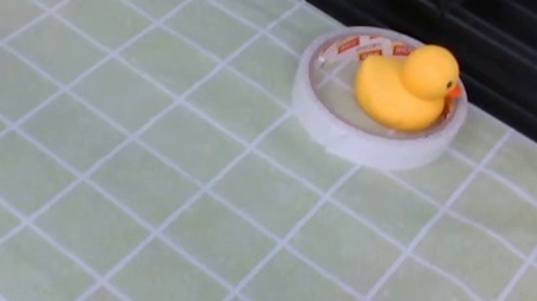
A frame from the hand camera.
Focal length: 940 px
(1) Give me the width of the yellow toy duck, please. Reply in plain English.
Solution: It measures about 5.3 centimeters.
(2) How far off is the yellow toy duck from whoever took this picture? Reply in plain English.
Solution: Close to 51.0 centimeters.
